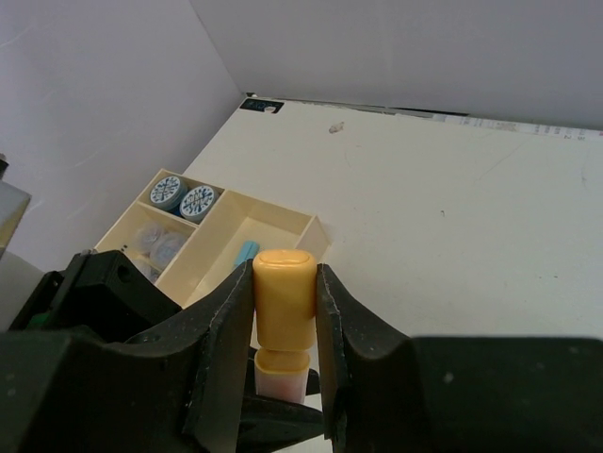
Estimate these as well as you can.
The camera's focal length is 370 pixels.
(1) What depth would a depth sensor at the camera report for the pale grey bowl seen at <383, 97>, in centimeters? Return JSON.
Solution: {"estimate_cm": null}
(2) Find the shallow pale beige wooden tray and give the pixel. Return JSON.
Solution: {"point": [273, 225]}
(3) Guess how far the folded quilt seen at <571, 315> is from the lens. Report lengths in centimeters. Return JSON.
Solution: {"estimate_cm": null}
